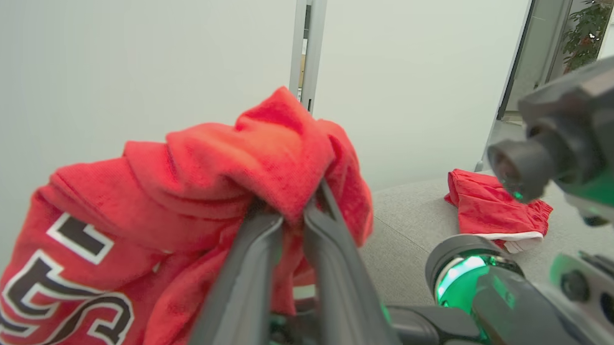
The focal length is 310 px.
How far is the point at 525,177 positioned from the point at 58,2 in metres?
0.71

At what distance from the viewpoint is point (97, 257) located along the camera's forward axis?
0.303ft

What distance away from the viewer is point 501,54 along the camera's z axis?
123.0 centimetres

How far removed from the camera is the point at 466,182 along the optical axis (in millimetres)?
562

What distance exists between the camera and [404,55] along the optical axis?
38.09 inches

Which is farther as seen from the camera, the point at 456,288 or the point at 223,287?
the point at 456,288

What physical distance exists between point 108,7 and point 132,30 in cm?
5.6

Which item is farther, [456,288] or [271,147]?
[456,288]

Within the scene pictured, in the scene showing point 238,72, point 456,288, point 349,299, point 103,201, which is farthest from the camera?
point 238,72

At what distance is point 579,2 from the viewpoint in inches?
165.55

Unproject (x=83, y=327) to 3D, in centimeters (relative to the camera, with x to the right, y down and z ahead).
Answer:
(-8.2, 5.8, 10.6)

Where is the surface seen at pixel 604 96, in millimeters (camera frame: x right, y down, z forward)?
(65, -17, 68)

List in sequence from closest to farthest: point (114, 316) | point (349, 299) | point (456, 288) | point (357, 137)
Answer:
point (349, 299), point (114, 316), point (456, 288), point (357, 137)

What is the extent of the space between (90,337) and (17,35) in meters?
0.64

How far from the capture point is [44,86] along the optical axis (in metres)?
0.53

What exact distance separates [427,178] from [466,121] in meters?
0.28

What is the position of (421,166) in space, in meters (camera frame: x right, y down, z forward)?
(0.443, -0.025, 1.219)

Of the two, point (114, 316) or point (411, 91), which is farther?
point (411, 91)

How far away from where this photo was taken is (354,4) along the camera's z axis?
811mm

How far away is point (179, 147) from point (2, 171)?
2.354 ft

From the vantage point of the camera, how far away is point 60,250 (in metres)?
0.09

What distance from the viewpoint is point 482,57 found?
1172 millimetres

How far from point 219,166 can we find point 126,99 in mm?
661
